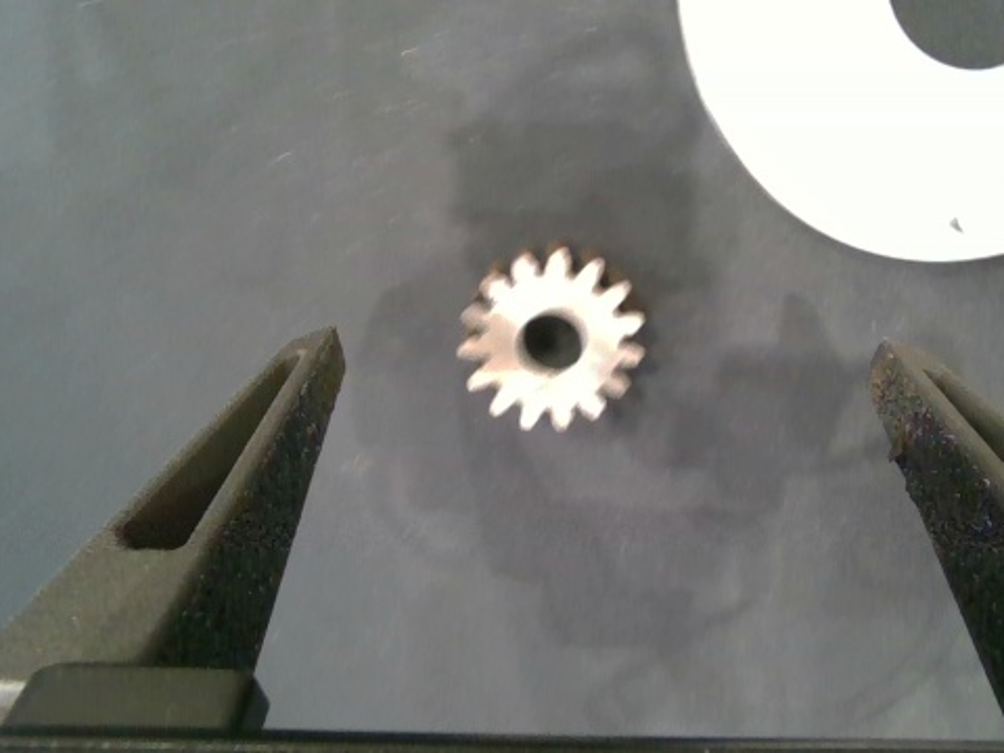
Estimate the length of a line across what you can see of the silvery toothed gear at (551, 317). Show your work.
Physical span ≈ 3.9 cm
Opposite edges: (551, 254), (551, 417)
Apparent span = 417 − 254 = 163 px
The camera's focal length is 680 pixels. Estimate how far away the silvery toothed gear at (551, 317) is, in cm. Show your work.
Depth = focal length × physical span ÷ apparent span = 680 × 3.9 ÷ 163 = 16.3 cm
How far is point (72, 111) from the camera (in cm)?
16.2
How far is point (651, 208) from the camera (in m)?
0.172
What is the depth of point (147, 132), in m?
0.164
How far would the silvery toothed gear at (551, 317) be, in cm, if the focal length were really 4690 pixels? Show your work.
Depth = focal length × physical span ÷ apparent span = 4690 × 3.9 ÷ 163 = 112.2 cm
